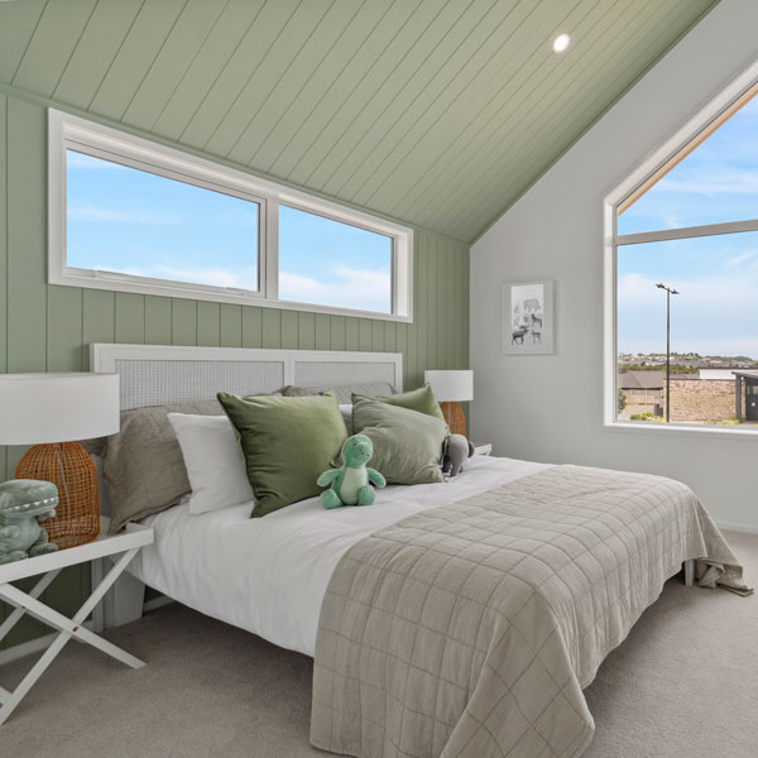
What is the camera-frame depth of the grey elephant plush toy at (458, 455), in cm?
297.5
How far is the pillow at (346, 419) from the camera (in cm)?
301.2
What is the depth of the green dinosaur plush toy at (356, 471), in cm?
231.6
